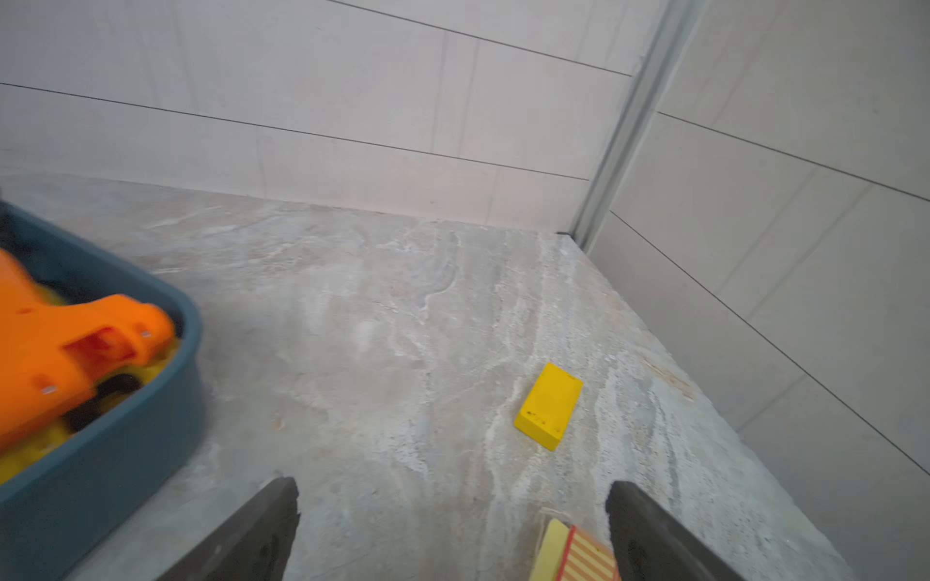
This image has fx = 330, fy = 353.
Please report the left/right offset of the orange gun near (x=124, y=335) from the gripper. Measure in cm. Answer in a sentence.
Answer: The side-to-side move that centers the gripper on the orange gun near (x=124, y=335) is 14.0 centimetres left.
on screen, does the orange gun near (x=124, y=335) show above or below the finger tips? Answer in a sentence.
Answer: The orange gun near (x=124, y=335) appears above the finger tips in the picture.
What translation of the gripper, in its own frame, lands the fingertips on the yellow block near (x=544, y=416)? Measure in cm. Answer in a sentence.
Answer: In gripper coordinates, the offset from the fingertips to the yellow block near (x=544, y=416) is 6.2 centimetres right, 7.4 centimetres down and 10.6 centimetres forward.
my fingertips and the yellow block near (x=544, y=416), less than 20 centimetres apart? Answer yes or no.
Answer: yes
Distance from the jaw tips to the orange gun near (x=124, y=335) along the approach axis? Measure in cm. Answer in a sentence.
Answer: Looking down the gripper's axis, the fingertips are behind the orange gun near (x=124, y=335) by 5.5 centimetres.
